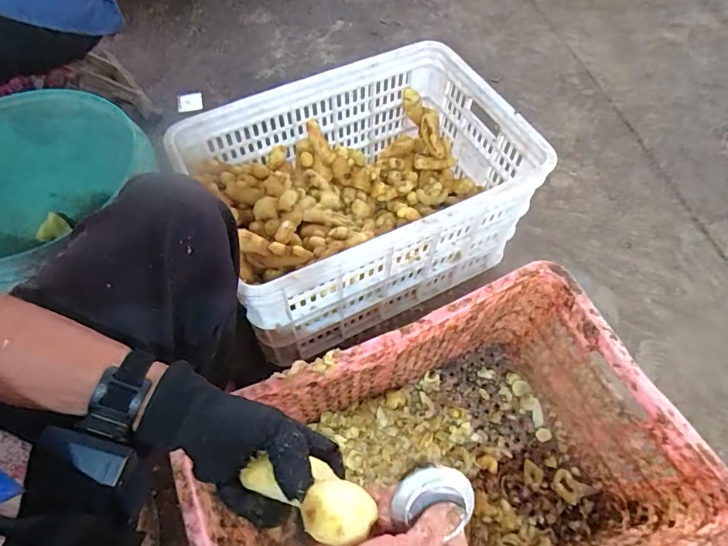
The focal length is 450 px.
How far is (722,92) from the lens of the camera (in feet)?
3.76

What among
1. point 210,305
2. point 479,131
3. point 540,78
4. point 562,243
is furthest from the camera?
point 540,78

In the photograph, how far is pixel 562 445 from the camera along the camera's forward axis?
73.0 cm

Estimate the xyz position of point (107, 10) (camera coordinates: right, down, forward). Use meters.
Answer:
(-0.478, -0.490, 0.845)

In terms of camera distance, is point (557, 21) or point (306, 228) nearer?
point (306, 228)

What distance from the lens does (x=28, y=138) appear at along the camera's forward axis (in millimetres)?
688

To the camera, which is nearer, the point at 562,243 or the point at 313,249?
the point at 313,249

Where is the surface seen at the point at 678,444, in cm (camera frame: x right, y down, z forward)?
(35.3, 19.2, 50.8)

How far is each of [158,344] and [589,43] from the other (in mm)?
1408

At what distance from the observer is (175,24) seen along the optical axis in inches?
51.97

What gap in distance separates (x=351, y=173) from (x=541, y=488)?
62.2cm

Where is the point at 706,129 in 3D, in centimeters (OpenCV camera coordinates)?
(82.2, -34.4, 108.6)

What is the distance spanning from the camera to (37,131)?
2.267 ft

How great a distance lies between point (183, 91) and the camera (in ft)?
3.83

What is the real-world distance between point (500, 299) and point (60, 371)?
49.2cm

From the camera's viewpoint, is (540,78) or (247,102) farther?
(540,78)

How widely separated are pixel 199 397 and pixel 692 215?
3.487 ft

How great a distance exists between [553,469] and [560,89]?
3.039 feet

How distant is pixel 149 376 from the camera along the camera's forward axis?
0.37 meters

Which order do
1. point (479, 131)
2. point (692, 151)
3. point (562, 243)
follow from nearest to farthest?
point (479, 131), point (562, 243), point (692, 151)

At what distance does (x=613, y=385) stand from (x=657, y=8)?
4.519 feet

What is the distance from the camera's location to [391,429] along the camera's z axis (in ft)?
2.36

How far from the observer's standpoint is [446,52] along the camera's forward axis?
808mm
